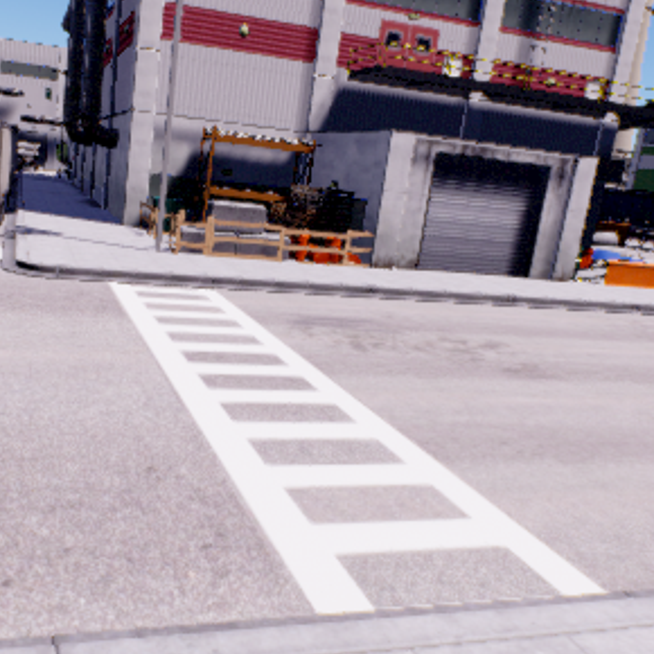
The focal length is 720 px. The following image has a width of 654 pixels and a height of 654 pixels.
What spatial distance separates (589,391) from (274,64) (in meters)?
22.9

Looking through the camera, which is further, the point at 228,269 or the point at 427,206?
the point at 427,206

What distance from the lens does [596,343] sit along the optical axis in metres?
19.5

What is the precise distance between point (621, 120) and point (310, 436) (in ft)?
116

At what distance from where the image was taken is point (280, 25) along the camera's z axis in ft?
104

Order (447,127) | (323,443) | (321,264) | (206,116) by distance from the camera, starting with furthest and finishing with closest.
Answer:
1. (447,127)
2. (206,116)
3. (321,264)
4. (323,443)

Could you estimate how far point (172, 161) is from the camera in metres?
31.1

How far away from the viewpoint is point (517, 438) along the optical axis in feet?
36.0

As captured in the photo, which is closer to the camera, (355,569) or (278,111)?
(355,569)

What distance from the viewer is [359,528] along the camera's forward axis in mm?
7365

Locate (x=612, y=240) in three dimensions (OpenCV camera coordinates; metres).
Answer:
(16.86, -5.25, 46.61)

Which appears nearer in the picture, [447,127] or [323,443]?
[323,443]

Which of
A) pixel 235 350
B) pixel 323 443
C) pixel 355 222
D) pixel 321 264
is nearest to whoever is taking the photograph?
pixel 323 443

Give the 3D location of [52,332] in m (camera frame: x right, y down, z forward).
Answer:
(-5.14, 0.10, 12.89)

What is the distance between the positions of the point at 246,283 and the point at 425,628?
1587cm

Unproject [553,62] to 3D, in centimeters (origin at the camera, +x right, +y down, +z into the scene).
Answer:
(1085, -1304, 3753)

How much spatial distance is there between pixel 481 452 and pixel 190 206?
80.3ft

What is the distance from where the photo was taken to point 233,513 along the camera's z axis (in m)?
7.22

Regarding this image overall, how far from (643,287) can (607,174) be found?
8.80 meters

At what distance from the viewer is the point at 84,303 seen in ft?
51.5

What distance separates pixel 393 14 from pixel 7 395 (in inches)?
1161

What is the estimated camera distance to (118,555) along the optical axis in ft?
19.9

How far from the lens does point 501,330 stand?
19523 millimetres
